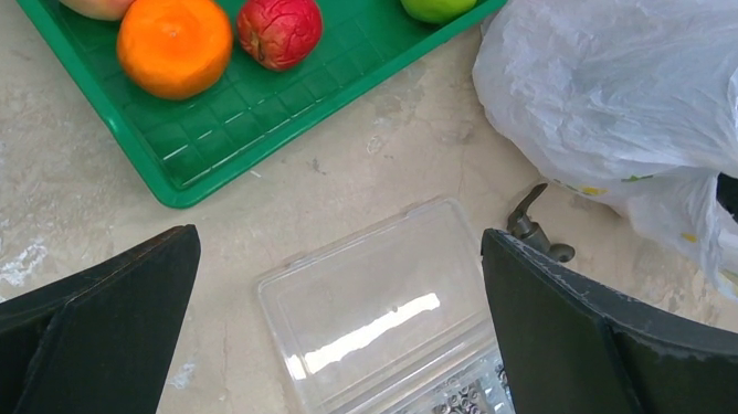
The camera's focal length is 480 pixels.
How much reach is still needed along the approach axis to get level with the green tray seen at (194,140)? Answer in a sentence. Moving straight along its axis, the tool tip reaches the level of the green tray seen at (194,140) after 7.3 in.
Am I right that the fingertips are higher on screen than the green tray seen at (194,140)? No.
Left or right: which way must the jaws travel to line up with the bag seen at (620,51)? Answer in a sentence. To center on the bag seen at (620,51), the arm must translate right.
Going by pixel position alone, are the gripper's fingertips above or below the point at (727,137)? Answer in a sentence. In the picture, the gripper's fingertips are below the point at (727,137).
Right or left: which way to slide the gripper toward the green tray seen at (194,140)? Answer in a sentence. The side of the gripper that the green tray seen at (194,140) is on is the left.
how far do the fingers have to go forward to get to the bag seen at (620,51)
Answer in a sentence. The fingertips would draw even with the bag seen at (620,51) after a forward move of 8.4 in.
